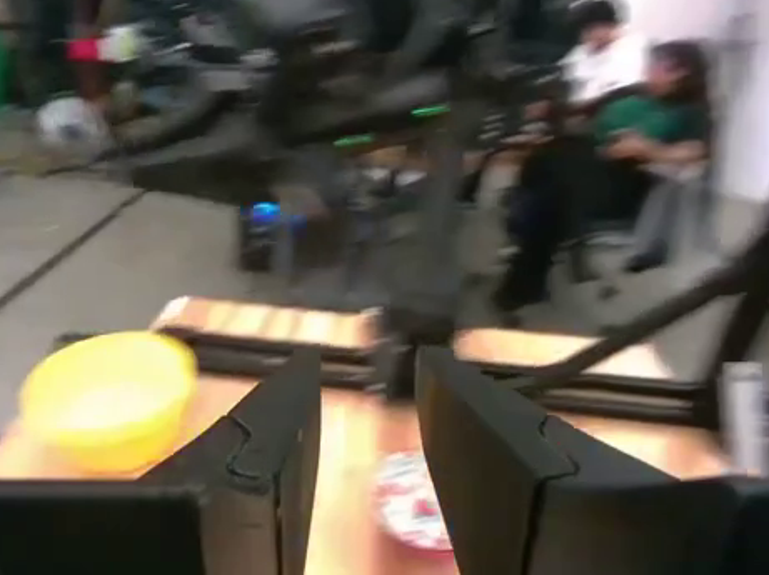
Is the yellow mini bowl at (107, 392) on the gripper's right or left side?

left

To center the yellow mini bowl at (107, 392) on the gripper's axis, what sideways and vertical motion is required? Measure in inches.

left 6.8, then down 6.3

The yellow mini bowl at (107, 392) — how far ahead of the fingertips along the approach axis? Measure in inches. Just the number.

9.8

